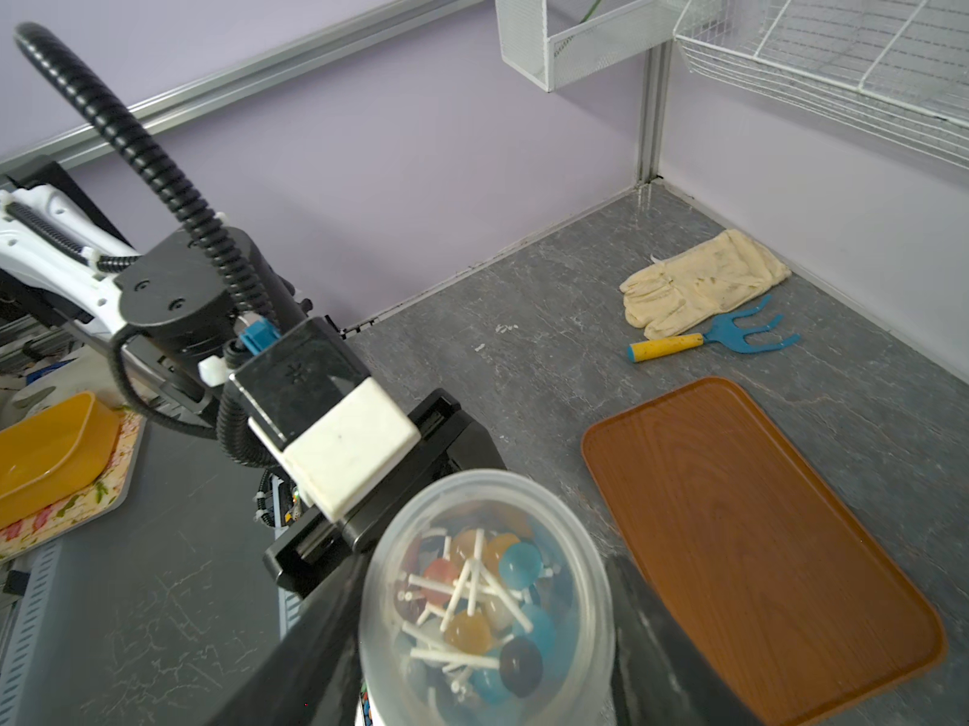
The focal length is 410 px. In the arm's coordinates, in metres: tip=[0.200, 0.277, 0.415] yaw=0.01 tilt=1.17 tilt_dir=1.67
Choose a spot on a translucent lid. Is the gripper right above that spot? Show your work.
Translucent lid: at (547, 613)
Where the gripper would land: (566, 689)
Offset right in the picture ≈ 0.014 m, after correcting for the viewing angle (in raw pixels, the point is left of the landing spot)
Offset up in the picture ≈ -0.006 m, after correcting for the viewing angle (in raw pixels, the point is above the landing spot)
Picture right, in the arm's axes = (cos(yaw), sin(yaw)) = (cos(0.01), sin(0.01)) = (1.000, 0.010)
Picture up, in the arm's axes = (-sin(yaw), cos(yaw)) = (-0.010, 1.000)
Move = offset right * picture right + offset up * picture up = 0.014 * (1.000, 0.010) + (-0.006) * (-0.010, 1.000) = (0.014, -0.006) m
New position = tip + move = (0.200, 0.277) + (0.014, -0.006) = (0.214, 0.271) m
Length of the move = sqrt(0.014^2 + (-0.006)^2) = 0.015 m
Lined up (within 0.02 m)? 0.015 < 0.02, so yes
